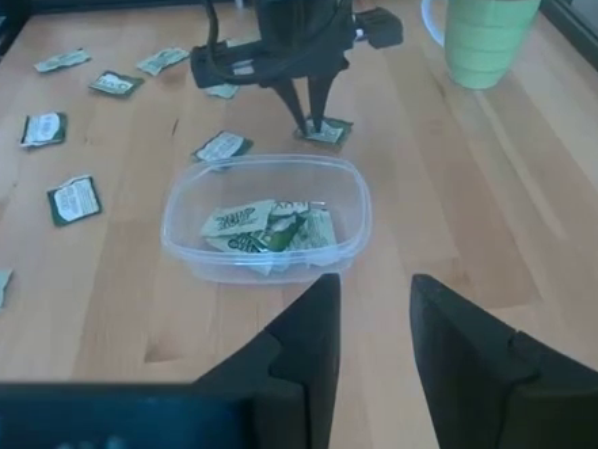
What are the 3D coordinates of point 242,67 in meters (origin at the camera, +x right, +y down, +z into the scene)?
(-0.046, -0.128, 0.364)

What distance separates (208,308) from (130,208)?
13.0cm

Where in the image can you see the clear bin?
[265,229]

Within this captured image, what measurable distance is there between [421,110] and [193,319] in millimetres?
310

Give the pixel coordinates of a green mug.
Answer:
(490, 33)

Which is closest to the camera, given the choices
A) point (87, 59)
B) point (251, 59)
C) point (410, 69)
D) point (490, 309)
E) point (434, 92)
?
point (490, 309)

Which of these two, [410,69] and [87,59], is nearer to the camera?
[410,69]

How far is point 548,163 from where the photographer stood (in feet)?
1.29

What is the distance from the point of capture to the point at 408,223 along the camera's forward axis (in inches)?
14.10

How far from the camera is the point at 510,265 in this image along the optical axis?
0.32m

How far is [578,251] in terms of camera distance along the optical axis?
1.077 feet

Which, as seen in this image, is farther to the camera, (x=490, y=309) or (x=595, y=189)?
(x=595, y=189)

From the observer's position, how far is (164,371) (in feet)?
0.95

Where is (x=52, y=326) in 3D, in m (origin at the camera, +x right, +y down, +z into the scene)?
(-0.172, 0.071, 0.319)

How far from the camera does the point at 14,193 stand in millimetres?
410

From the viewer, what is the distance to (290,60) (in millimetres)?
353

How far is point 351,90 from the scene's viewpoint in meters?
0.49

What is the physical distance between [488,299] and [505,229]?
0.233 feet

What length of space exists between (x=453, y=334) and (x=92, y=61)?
59.6 cm
